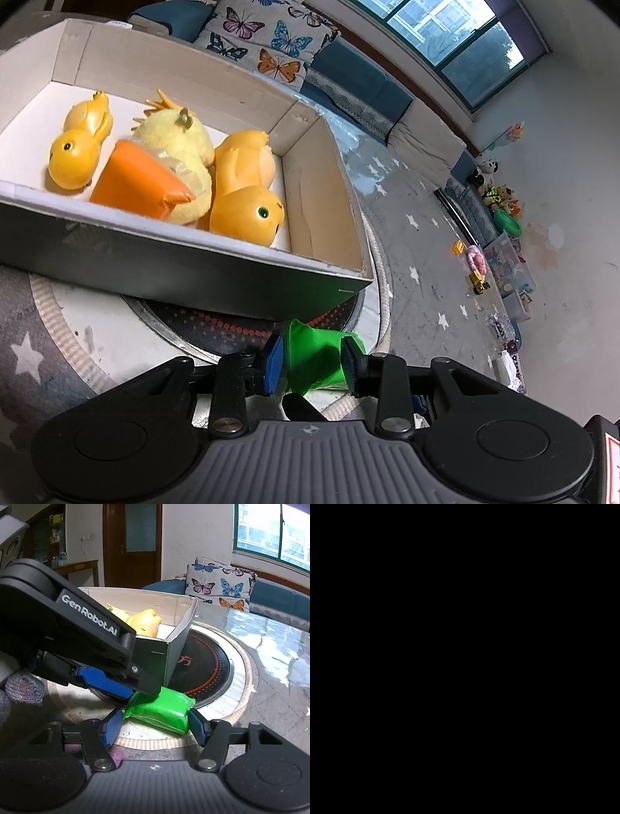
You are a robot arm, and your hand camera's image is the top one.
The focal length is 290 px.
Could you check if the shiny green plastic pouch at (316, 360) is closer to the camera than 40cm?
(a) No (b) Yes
b
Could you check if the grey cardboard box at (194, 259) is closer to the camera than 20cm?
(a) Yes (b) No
a
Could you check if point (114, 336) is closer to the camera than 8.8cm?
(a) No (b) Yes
a
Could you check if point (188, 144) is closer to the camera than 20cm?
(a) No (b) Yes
b
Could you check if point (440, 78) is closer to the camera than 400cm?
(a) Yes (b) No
a
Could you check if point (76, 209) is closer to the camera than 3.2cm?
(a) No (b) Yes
a
